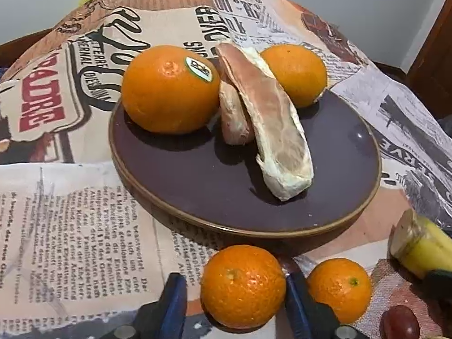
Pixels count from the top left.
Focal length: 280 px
The physical width of the small orange @ [242, 280] comes out to 0.035 m.
The 3D distance between the newspaper-print cloth @ [3, 260] and the dark plate @ [210, 183] comes to 0.128 m.
From where the picture was taken, the dark brown fruit is about 0.114 m away.
The depth at the dark plate is 0.161 m.
The small orange @ [242, 280] has a depth from the camera of 0.105 m.
